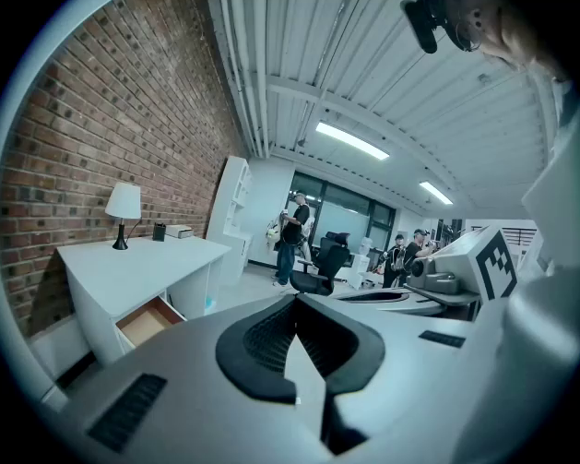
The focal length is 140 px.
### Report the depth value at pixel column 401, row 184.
~3.03 m

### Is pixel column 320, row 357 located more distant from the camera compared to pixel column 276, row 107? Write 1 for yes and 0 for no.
0

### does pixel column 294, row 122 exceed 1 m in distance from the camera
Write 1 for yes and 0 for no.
1

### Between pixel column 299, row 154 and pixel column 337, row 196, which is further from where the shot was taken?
pixel column 337, row 196

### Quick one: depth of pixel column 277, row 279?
~2.64 m

